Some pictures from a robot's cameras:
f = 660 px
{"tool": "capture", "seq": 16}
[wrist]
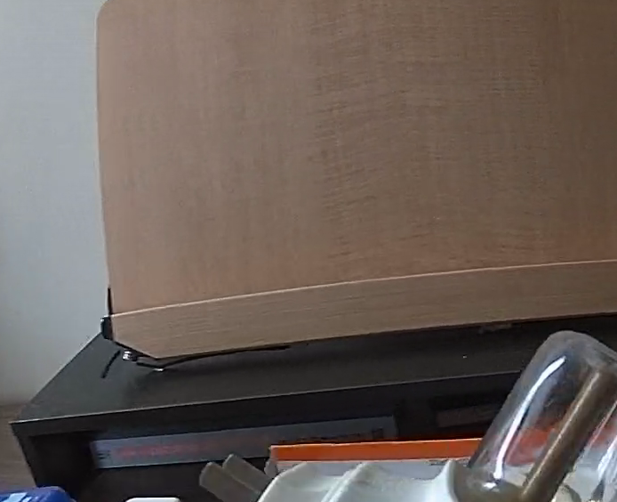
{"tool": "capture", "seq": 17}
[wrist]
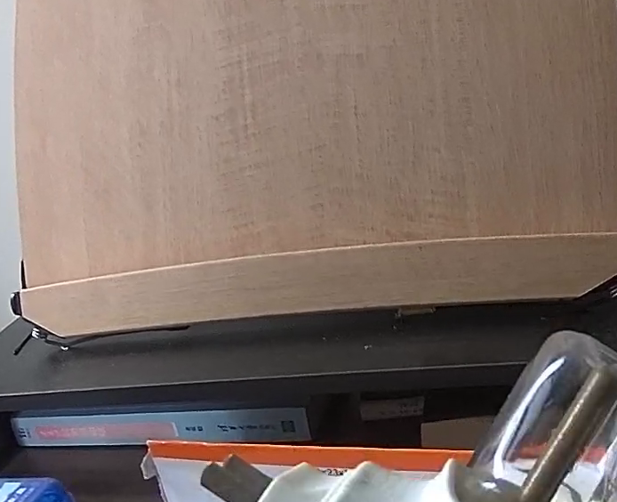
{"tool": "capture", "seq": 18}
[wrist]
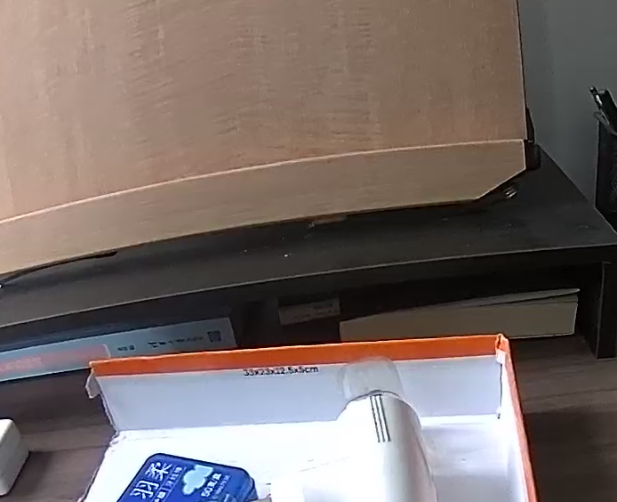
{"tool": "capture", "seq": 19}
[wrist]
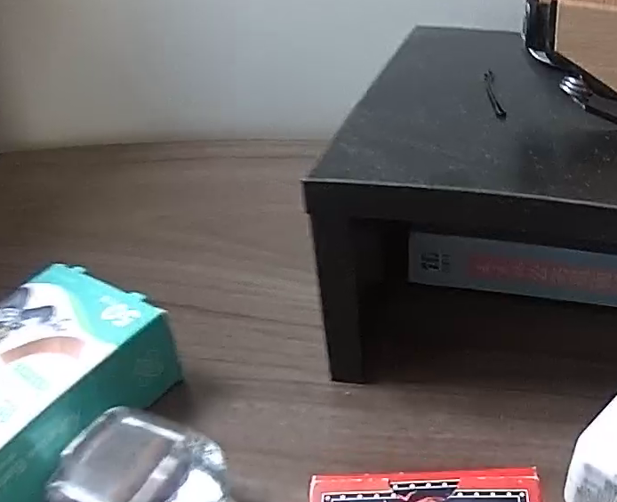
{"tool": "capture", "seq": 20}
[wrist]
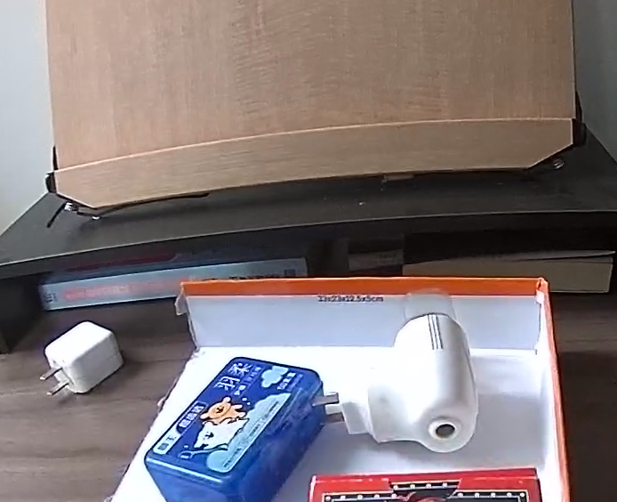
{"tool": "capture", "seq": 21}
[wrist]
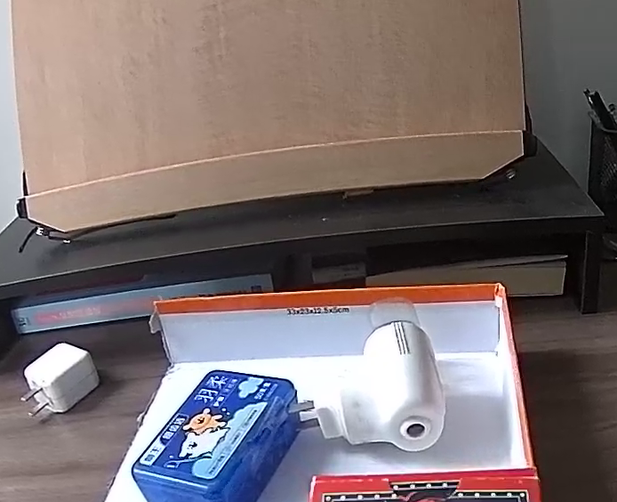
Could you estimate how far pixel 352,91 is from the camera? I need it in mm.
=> In camera coordinates, pixel 352,91 has a depth of 478 mm.
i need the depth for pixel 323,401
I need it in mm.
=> From the look of it, pixel 323,401 is 336 mm from the camera.
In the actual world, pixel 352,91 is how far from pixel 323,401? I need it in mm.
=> Going straight from pixel 352,91 to pixel 323,401 covers 242 mm.
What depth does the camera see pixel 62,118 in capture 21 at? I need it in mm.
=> The distance between the lens and pixel 62,118 in capture 21 is 501 mm.
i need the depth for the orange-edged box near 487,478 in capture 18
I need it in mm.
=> Seen from the camera, the orange-edged box near 487,478 in capture 18 lies at a depth of 291 mm.
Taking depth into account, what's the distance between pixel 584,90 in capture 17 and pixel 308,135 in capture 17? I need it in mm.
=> The segment joining pixel 584,90 in capture 17 and pixel 308,135 in capture 17 has a length of 158 mm.
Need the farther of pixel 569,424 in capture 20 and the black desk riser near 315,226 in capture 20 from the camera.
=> In terms of distance to the camera, between pixel 569,424 in capture 20 and the black desk riser near 315,226 in capture 20 the larger belongs to the black desk riser near 315,226 in capture 20.
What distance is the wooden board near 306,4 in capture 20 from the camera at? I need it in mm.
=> The z-distance from the camera to the wooden board near 306,4 in capture 20 is 453 mm.
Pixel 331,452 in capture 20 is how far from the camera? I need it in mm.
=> The distance between the camera and pixel 331,452 in capture 20 comes out to 330 mm.
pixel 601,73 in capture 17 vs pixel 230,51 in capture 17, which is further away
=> Looking at pixel 601,73 in capture 17 and pixel 230,51 in capture 17, the one further back is pixel 230,51 in capture 17.
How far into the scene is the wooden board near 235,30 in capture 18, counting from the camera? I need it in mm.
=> The range from the camera to the wooden board near 235,30 in capture 18 is 395 mm.
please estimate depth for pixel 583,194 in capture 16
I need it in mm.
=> The z-distance from the camera to pixel 583,194 in capture 16 is 414 mm.
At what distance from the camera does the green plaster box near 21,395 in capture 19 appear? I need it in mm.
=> From the lens, the green plaster box near 21,395 in capture 19 is about 193 mm away.
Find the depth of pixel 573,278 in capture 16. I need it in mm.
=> The estimated depth of pixel 573,278 in capture 16 from the camera is 401 mm.
